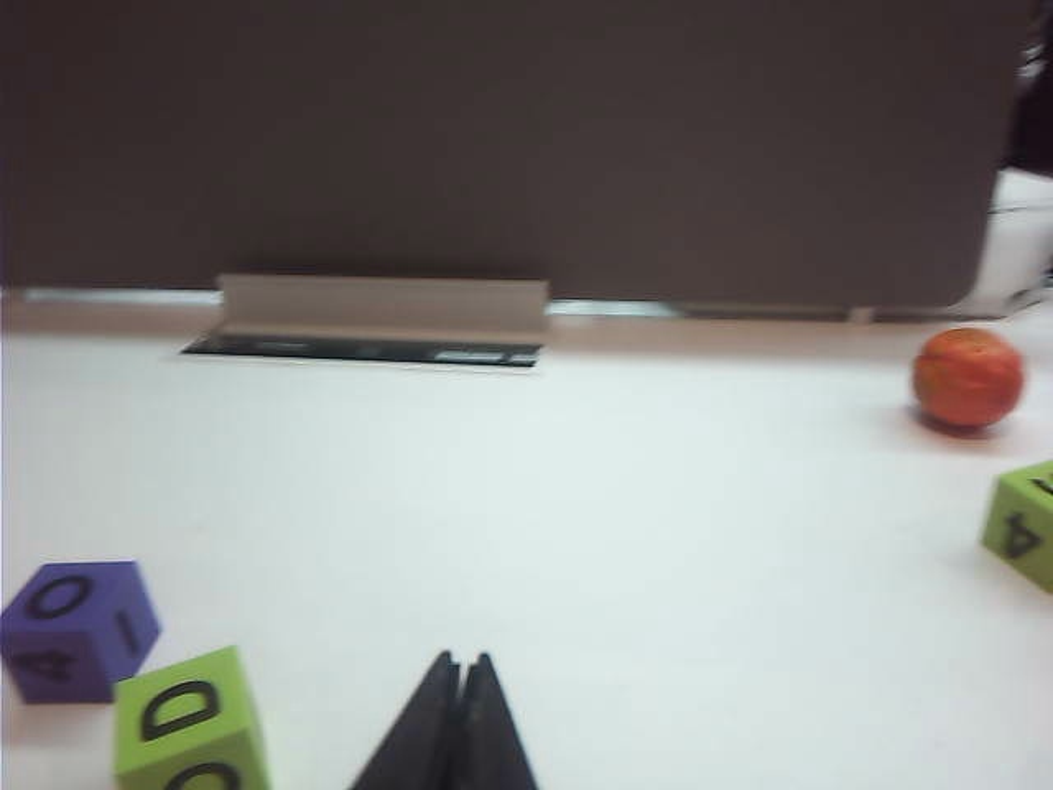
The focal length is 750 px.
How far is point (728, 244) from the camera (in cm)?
74.9
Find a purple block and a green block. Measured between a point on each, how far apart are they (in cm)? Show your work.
Purple block: pixel (73, 627), depth ≈ 35.6 cm
Green block: pixel (186, 723), depth ≈ 30.7 cm
Difference across the image ≈ 8.0 cm
Depth difference = 35.6 − 30.7 = 4.9 cm
Distance = √(difference across the image² + depth difference²) = √(8.0² + 4.9²) = 9.4 cm
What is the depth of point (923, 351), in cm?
58.0
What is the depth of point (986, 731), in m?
0.344
